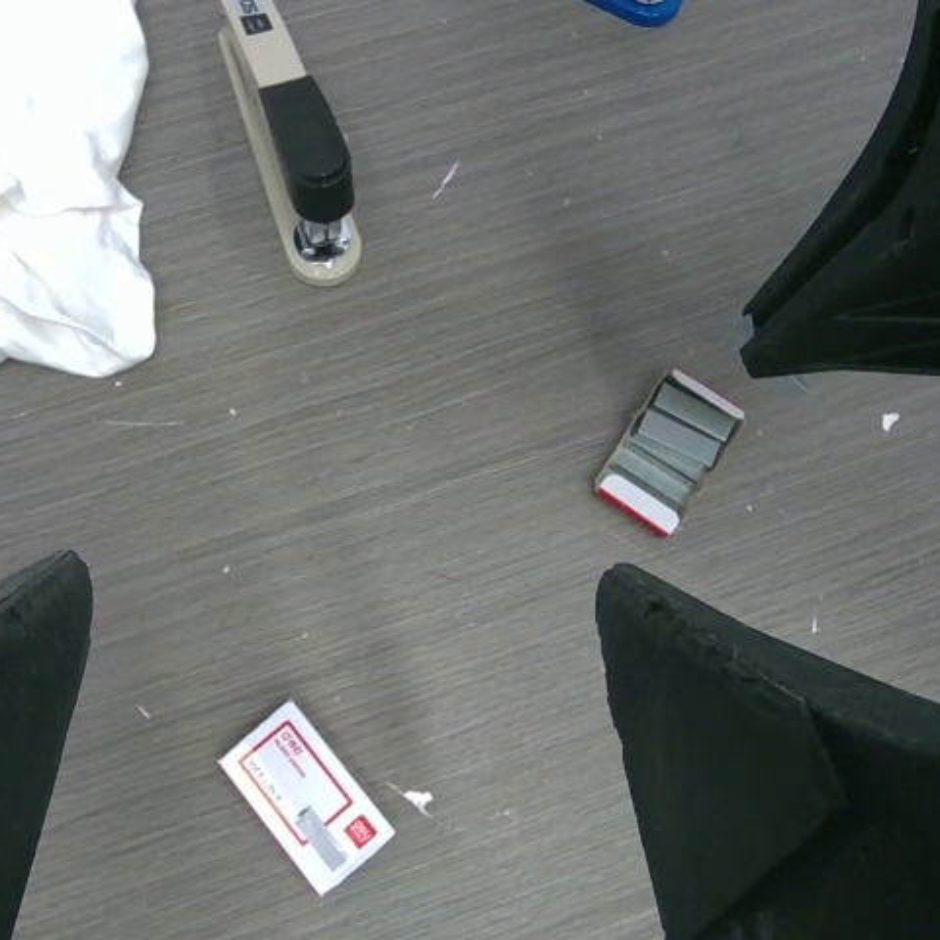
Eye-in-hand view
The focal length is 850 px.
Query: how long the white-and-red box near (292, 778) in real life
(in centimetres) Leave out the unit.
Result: 6.8
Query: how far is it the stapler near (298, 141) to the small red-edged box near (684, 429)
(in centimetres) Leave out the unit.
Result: 21.2
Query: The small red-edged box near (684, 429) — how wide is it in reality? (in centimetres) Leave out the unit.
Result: 4.0
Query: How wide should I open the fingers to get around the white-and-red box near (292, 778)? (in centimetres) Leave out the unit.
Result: 3.8
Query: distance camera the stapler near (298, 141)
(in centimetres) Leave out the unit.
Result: 35.1
